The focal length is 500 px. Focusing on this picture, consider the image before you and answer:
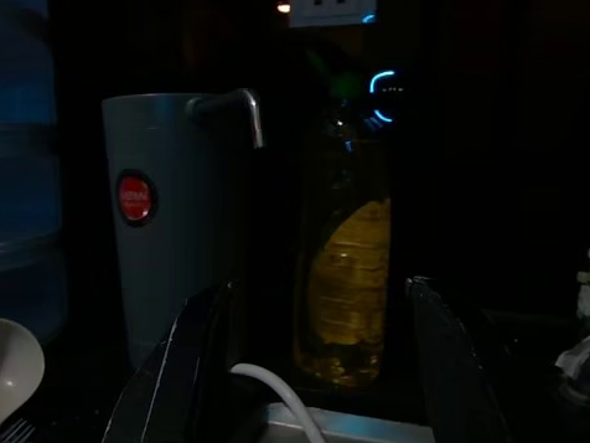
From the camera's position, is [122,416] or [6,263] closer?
[122,416]

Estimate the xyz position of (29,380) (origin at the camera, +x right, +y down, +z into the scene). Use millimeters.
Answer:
(-193, 115, 354)

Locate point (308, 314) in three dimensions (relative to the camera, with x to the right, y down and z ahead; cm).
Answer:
(1.1, 8.2, 44.5)

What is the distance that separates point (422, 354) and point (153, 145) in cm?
32.0

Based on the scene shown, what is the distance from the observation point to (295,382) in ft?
1.407

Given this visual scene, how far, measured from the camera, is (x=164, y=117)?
0.375 metres

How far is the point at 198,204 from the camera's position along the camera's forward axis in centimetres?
39.2

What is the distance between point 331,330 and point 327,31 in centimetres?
26.7

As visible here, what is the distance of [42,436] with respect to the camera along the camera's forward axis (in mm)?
336

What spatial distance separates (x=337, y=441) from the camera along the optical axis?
0.393 meters

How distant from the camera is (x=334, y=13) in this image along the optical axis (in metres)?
0.445

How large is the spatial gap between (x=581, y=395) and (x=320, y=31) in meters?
0.373

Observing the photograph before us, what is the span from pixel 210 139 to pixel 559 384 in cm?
34.6

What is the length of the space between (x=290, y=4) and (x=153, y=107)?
171mm

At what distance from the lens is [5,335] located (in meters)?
0.364

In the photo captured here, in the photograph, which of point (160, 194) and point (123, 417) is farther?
point (160, 194)

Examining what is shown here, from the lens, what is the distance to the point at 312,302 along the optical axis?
442 mm

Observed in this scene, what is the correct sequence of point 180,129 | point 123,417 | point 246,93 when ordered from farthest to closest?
point 180,129, point 246,93, point 123,417

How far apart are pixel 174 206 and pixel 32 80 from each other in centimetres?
20.9

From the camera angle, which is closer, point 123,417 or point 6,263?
point 123,417

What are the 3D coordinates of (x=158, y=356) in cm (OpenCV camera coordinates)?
(-2.2, 2.2, 8.1)

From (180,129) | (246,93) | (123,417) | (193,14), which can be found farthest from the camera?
(193,14)

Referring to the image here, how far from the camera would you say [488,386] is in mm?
76
